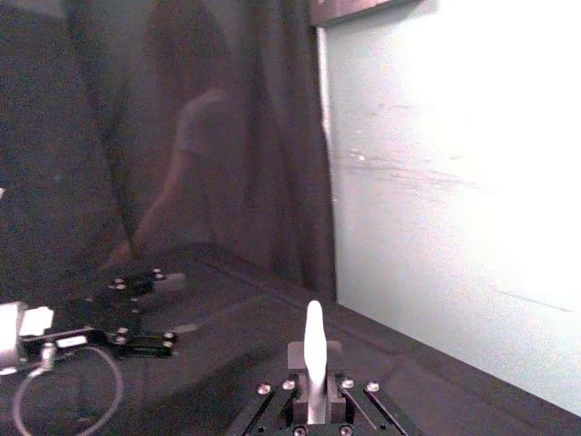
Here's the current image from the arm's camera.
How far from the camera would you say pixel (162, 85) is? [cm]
approx. 76.2 cm
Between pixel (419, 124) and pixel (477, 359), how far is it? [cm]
approx. 50.1 cm
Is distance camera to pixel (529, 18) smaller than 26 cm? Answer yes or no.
no
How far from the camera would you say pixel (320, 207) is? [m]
approx. 0.908 m
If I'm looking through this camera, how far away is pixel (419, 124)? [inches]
approx. 28.0 in
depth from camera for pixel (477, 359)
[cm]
approx. 74.2 cm
